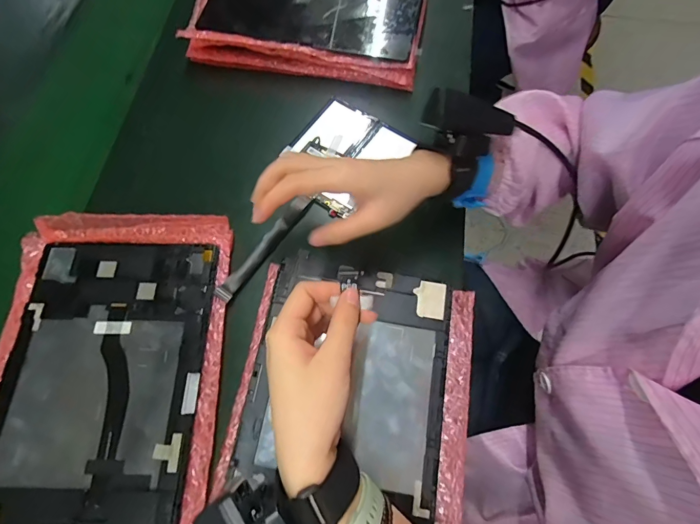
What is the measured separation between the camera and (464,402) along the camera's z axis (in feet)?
1.039

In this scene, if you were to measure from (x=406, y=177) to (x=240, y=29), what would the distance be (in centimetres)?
29.6

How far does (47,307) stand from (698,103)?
528 millimetres

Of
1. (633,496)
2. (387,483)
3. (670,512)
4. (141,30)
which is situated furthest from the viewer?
(141,30)

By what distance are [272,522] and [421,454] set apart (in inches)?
5.60

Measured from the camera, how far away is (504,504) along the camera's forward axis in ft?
1.393

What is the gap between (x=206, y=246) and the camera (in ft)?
1.182

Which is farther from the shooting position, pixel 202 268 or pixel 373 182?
pixel 202 268

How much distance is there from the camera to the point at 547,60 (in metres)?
0.805

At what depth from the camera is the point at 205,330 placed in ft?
1.093

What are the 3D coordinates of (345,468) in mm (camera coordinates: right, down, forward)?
(-3, 130, 238)

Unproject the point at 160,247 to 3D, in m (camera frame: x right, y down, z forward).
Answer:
(-0.179, -0.013, 0.357)

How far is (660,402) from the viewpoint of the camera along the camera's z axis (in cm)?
21.0

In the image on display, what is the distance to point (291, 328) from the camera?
24.1cm

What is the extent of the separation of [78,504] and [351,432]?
211 mm

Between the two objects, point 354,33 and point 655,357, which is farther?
point 354,33

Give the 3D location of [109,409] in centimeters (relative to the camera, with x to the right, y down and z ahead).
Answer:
(-19.7, 12.1, 31.1)

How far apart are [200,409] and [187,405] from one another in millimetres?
11

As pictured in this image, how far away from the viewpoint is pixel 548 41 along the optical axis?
76.6cm

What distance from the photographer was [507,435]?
16.36 inches

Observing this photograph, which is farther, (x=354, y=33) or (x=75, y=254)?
(x=354, y=33)

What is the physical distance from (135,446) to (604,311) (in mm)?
376

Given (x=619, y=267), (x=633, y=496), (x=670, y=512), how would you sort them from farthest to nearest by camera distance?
(x=619, y=267), (x=633, y=496), (x=670, y=512)
